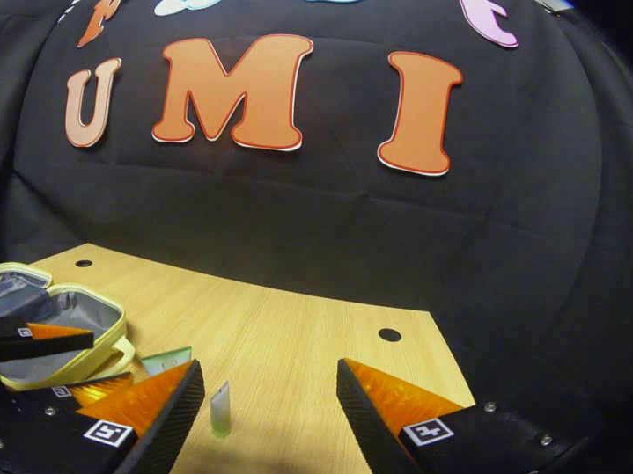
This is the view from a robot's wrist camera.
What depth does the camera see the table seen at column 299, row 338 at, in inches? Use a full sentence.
Measured from the camera, the table seen at column 299, row 338 is 20.5 inches away.

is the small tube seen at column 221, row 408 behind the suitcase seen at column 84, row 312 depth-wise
No.

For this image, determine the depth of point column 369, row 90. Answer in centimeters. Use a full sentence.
Measured from the camera, point column 369, row 90 is 49.7 centimeters away.

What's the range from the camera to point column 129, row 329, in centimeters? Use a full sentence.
The z-distance from the camera to point column 129, row 329 is 42.7 centimeters.

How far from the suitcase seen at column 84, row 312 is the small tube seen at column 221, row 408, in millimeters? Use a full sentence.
The real-world distance between the small tube seen at column 221, row 408 and the suitcase seen at column 84, row 312 is approximately 385 millimeters.

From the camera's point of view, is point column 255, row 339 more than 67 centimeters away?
No.

